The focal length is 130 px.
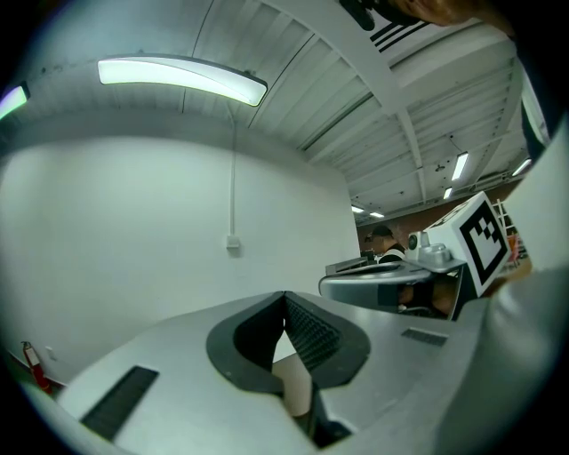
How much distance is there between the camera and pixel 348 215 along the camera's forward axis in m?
1.995

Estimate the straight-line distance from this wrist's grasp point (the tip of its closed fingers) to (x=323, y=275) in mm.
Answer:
1445

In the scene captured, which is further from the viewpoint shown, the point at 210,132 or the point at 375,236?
the point at 375,236

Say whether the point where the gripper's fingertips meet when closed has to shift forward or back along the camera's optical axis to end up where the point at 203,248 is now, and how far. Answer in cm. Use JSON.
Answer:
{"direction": "forward", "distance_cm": 71.8}

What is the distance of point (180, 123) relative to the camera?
85.2 centimetres

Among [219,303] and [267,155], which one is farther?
[267,155]

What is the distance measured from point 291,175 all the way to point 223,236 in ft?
3.253

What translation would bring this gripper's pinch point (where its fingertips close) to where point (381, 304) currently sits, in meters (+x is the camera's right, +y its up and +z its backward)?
(0.068, -0.006, 0.029)

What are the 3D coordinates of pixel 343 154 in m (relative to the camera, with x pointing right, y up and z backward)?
(0.936, 1.134, -1.825)

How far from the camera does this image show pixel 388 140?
1.453m

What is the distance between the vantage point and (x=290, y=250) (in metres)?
1.225

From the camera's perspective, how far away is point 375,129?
1.300 metres

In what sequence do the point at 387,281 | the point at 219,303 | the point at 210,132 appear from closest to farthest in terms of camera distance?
1. the point at 387,281
2. the point at 219,303
3. the point at 210,132

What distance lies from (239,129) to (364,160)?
2.013 metres

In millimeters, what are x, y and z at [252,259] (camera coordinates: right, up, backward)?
(-235, -248, -1011)

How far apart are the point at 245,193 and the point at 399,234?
5974mm

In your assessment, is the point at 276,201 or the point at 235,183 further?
the point at 276,201

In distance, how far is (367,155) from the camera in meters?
1.834

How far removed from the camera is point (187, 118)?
894 mm

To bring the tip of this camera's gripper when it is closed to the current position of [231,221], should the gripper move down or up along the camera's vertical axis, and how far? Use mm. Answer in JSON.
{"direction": "up", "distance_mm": 95}

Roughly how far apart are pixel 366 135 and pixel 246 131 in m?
1.542

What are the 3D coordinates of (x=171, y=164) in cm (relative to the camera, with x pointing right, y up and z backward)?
(-84.6, 47.3, -78.4)

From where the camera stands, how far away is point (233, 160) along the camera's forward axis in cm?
109.1

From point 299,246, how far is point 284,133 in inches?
52.20

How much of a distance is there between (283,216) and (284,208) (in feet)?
0.294

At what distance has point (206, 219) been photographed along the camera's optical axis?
34.62 inches

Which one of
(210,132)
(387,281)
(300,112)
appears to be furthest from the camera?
(300,112)
